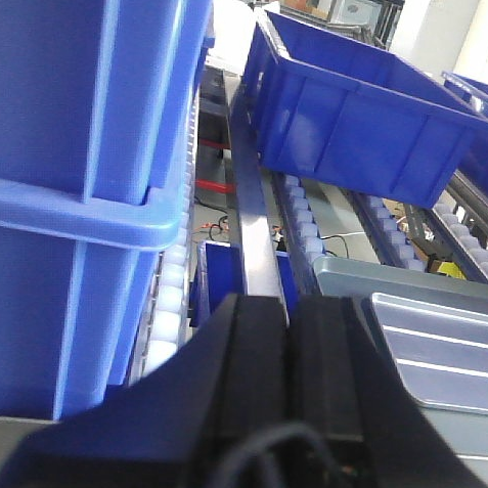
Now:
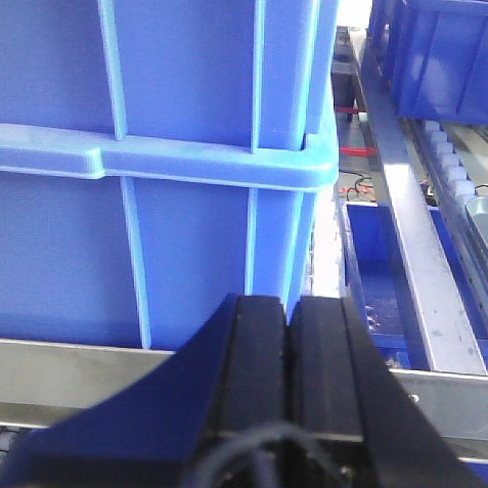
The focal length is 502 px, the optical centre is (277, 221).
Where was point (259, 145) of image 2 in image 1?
[93, 195]
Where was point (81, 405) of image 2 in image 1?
out of view
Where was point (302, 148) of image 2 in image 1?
[143, 203]
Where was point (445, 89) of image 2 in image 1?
[306, 148]
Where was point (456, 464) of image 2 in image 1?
on the gripper
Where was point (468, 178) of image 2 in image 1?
[318, 235]
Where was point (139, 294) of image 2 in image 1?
out of view
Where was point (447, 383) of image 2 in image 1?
hidden
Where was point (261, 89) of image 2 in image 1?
[100, 137]
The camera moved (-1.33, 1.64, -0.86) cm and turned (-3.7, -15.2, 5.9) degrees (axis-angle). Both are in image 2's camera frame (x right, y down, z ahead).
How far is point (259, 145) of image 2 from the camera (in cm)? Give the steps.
In image 1: (93, 195)
Lens distortion: small
Without the rotation = (93, 195) rotated by (3.7, 15.2, -5.9) degrees = (230, 176)
Shift in y = 176 - 145 = 31 px
Pixels from centre = 176 - 221 = -45 px
Depth = (focal length × move down - pixels from centre × move ahead) / shift = (502 × 1.64 - (-45) × (-0.86)) / 31 = (823.28 - 38.7) / 31 = 784.58 / 31 = 25.3 cm
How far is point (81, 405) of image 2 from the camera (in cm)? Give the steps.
In image 1: out of view, so can't triangulate
Depth ≈ 34.8 cm
